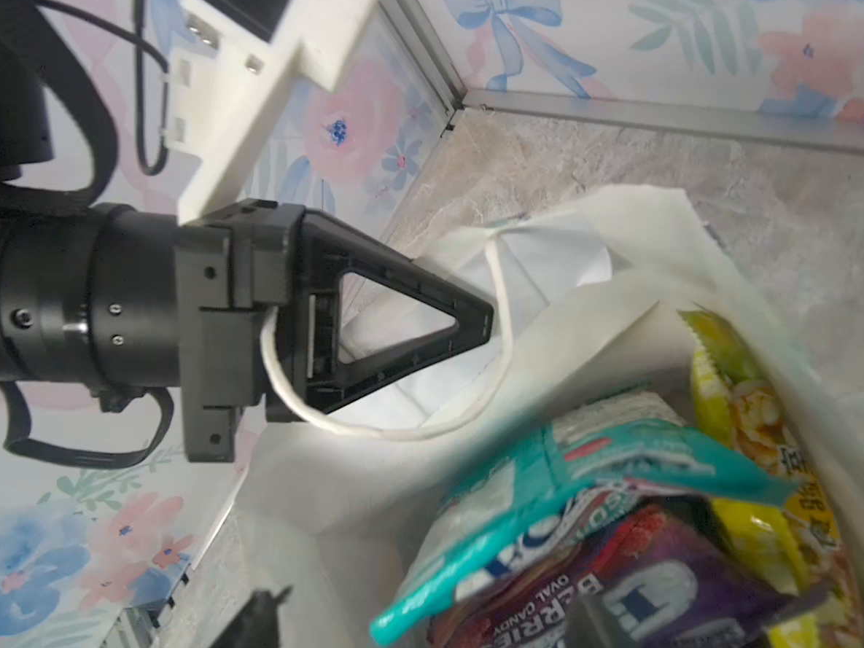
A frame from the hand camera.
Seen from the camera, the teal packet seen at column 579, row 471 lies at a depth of 14.6 centimetres.
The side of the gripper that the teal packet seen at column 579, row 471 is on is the right.
